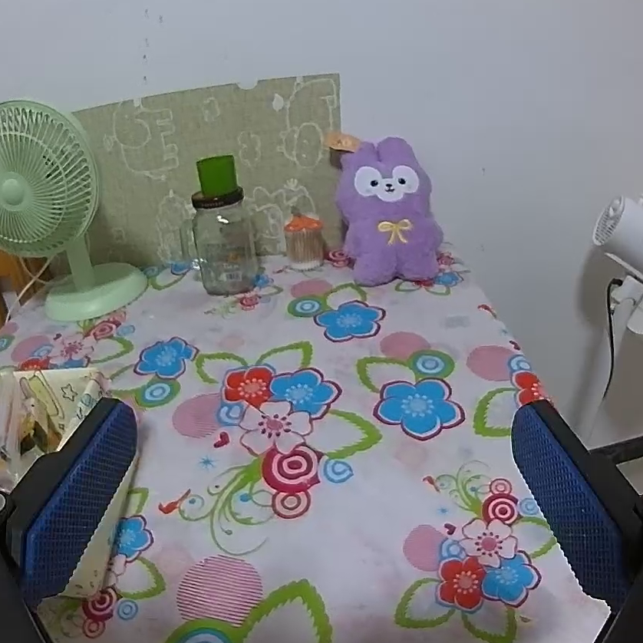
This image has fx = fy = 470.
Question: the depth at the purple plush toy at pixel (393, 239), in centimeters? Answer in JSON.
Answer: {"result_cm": 62.4}

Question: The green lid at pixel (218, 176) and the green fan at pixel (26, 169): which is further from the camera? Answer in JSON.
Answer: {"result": "green lid"}

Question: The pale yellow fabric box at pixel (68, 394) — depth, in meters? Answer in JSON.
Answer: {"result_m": 0.331}

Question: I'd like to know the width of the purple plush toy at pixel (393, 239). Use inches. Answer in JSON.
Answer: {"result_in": 4.7}

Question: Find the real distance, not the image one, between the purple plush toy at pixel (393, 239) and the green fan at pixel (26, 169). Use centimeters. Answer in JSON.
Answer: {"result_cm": 48.1}

